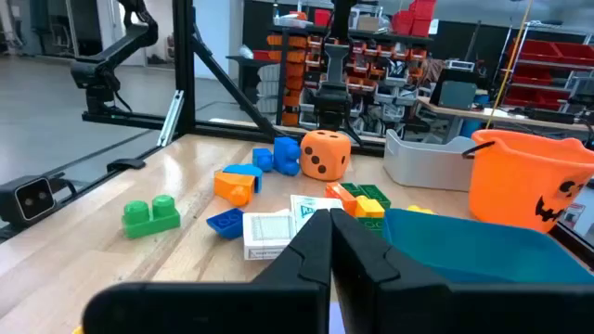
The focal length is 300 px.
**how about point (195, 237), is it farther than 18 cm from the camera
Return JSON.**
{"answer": true}

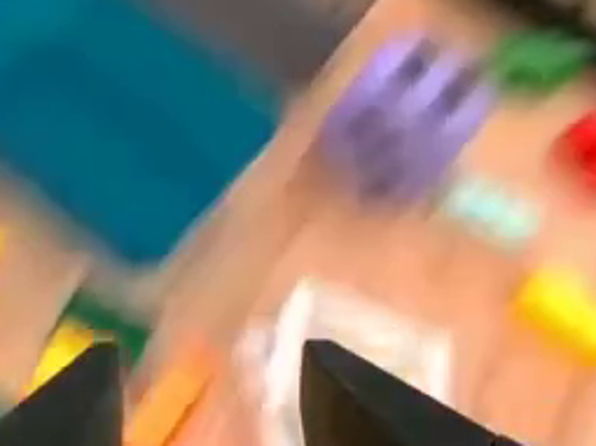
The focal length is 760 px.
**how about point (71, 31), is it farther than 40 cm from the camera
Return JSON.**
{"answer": true}

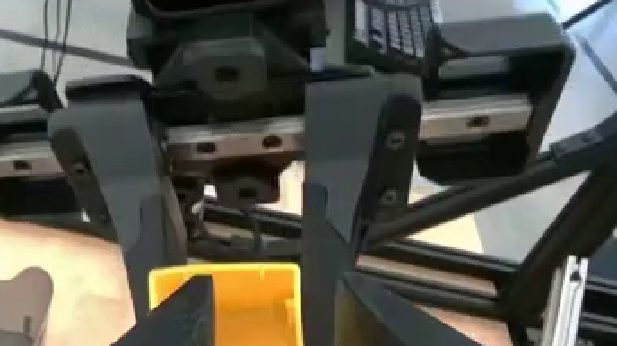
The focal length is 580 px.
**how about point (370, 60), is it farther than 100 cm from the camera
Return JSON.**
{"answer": false}

